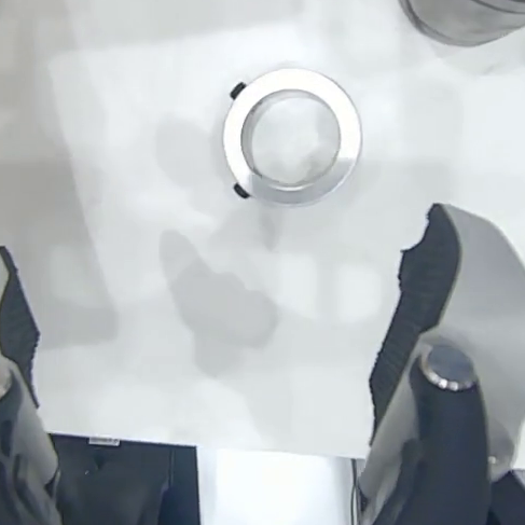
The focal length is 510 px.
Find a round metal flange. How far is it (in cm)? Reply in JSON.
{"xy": [280, 84], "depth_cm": 18.6}
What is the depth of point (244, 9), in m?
0.193
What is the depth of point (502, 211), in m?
0.188
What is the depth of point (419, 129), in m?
0.189
